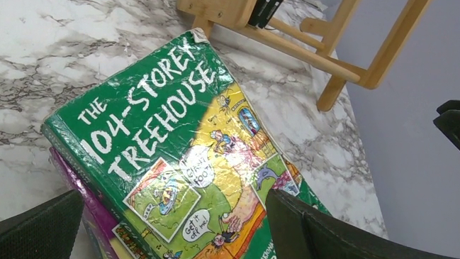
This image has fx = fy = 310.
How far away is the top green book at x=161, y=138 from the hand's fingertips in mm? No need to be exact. Around 60 millimetres.
